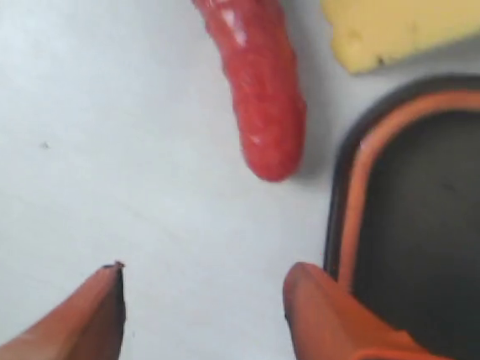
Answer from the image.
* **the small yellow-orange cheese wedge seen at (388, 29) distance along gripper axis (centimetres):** 6
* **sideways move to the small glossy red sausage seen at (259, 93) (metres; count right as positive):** 0.02
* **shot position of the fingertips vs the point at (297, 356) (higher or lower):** higher
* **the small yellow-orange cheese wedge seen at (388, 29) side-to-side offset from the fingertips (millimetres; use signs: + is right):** 65
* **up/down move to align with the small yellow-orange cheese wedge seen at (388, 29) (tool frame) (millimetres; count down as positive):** -71
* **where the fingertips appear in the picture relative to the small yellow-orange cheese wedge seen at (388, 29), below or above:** below
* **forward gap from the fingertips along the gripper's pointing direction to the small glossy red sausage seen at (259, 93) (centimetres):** 5
